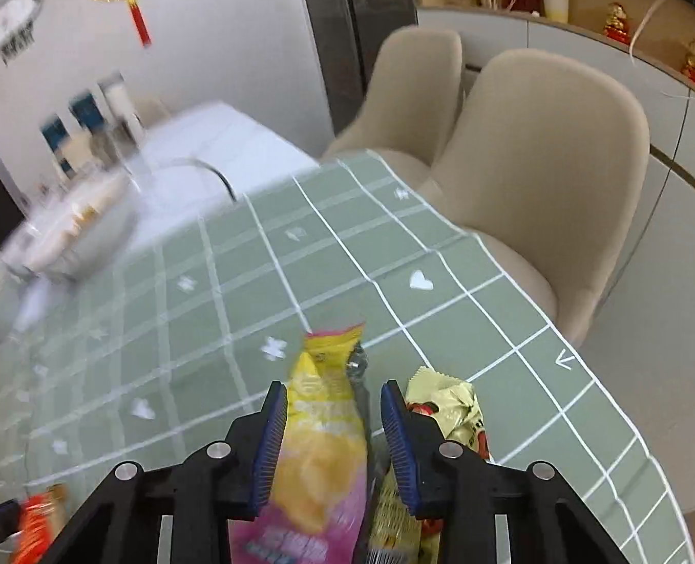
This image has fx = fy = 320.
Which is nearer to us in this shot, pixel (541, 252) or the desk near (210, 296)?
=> That's the desk near (210, 296).
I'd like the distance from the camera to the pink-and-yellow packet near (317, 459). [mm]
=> That's 111 mm.
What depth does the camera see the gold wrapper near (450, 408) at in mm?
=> It's roughly 131 mm from the lens.
